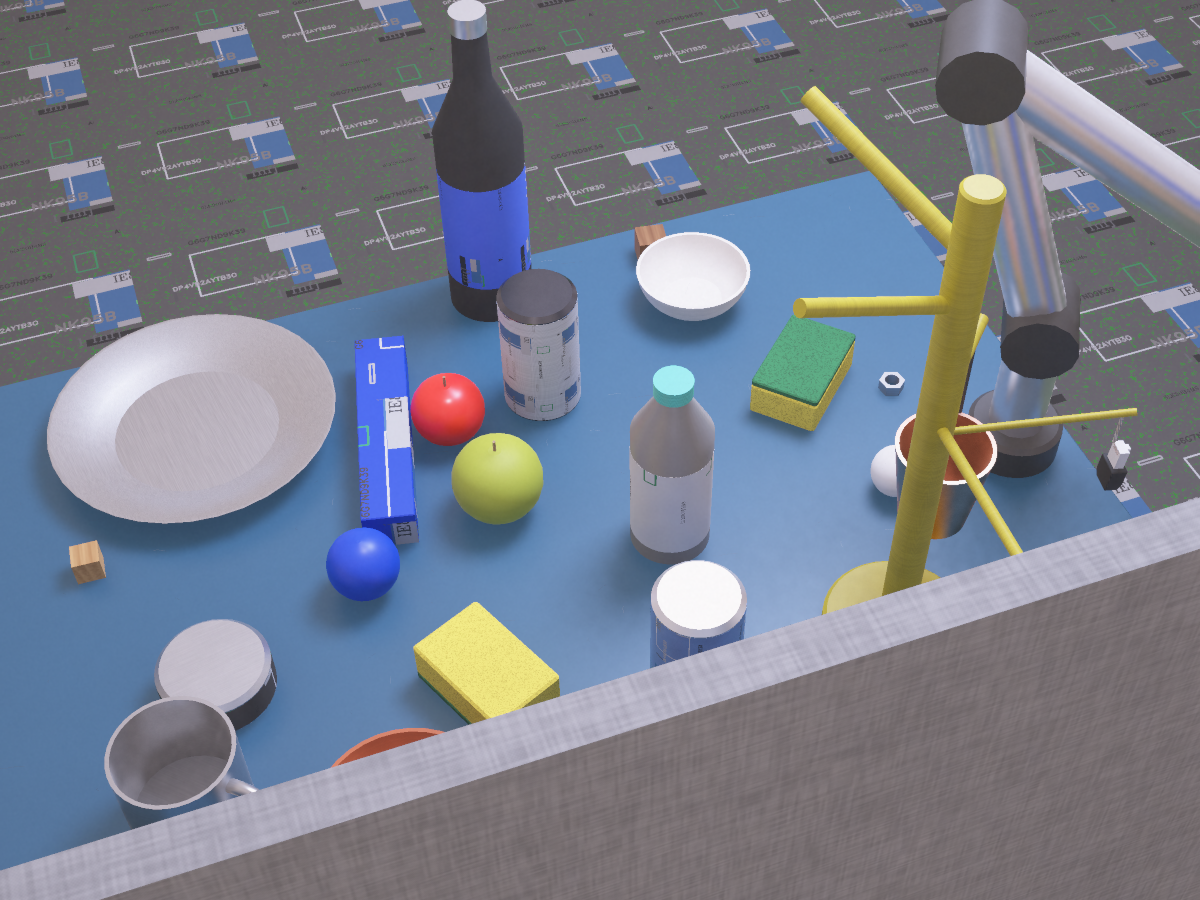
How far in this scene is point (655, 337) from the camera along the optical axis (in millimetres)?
1452

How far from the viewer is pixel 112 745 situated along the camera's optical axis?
1.09 m

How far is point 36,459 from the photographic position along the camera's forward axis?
1366mm

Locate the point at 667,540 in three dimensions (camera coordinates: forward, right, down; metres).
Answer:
(1.259, 0.052, 0.070)

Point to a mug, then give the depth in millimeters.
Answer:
(175, 760), 1164 millimeters

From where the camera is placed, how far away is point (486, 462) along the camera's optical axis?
1.27 meters

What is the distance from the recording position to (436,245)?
110.12 inches

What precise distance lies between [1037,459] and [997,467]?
0.03m

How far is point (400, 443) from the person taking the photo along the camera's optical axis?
1.32 meters

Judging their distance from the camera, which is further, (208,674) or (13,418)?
(13,418)

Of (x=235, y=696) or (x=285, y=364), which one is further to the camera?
(x=285, y=364)

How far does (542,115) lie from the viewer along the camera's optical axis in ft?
9.97

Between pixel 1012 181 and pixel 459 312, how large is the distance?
544 mm

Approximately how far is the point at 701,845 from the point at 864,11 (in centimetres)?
288.9

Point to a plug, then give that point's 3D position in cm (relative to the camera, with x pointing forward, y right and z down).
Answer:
(1113, 466), at (105.9, 33.6, 1.1)

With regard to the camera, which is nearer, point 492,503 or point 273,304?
point 492,503

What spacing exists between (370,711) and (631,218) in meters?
1.76

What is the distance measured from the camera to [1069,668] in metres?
0.60

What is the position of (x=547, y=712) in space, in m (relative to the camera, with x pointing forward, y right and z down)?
(0.524, -0.017, 0.085)
